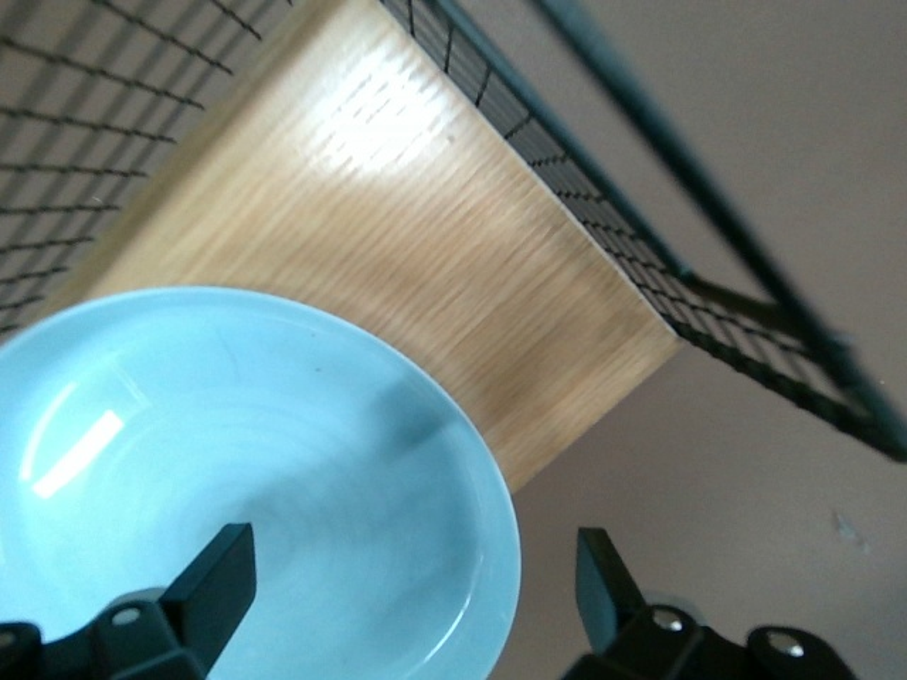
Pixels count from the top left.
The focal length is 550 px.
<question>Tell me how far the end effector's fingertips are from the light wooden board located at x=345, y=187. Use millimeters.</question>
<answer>108</answer>
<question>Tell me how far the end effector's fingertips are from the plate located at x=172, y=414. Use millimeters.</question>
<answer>88</answer>
